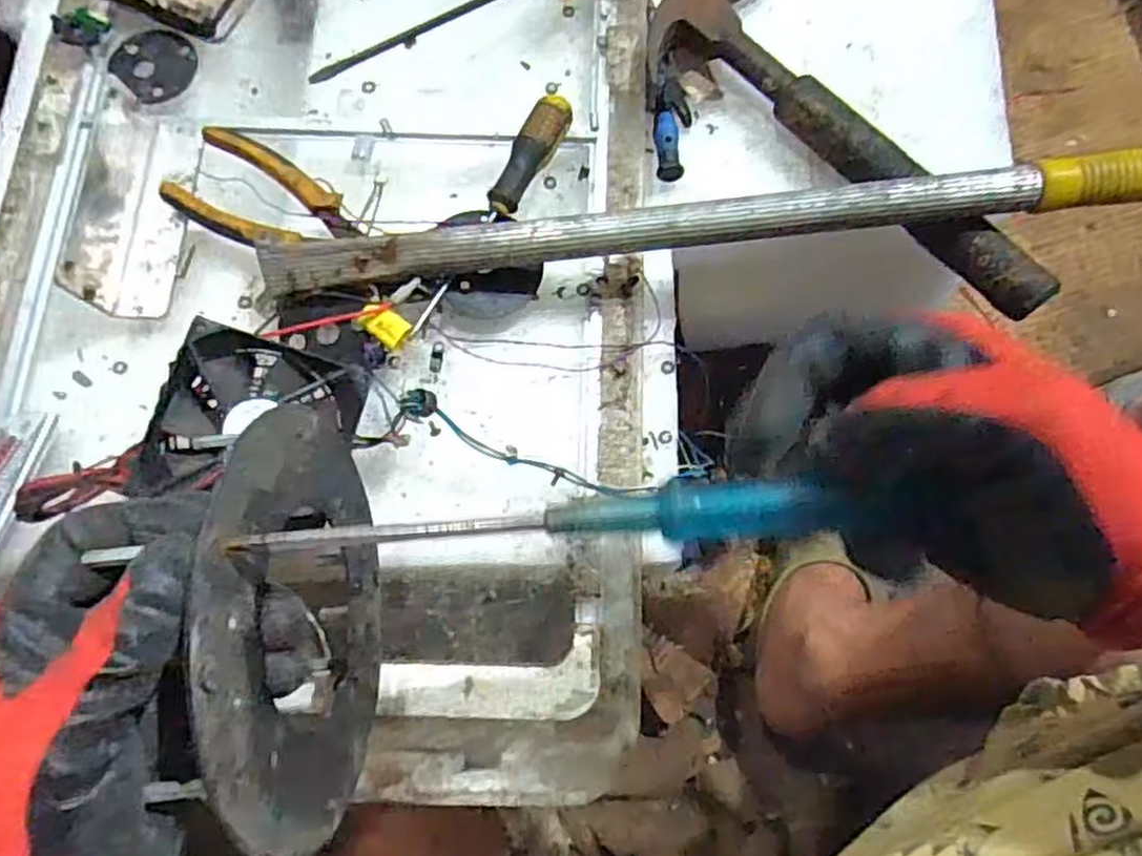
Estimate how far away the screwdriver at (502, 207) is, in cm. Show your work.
Edges: (544, 95), (485, 321)
Actual span across the view ≈ 14.4 cm
Span in pixels = √((544 − 485)² + (321 − 95)²) = 234 px
Focal length ≈ 740 px
Distance from the camera = focal length × actual span ÷ span in pixels = 740 × 14.4 ÷ 234 = 45.5 cm
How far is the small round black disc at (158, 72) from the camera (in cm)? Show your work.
Edges: (108, 67), (198, 67)
Actual span across the view ≈ 6.0 cm
Span in pixels = 198 − 108 = 90 px
Distance from the camera = focal length × actual span ÷ span in pixels = 740 × 6.0 ÷ 90 = 49.3 cm
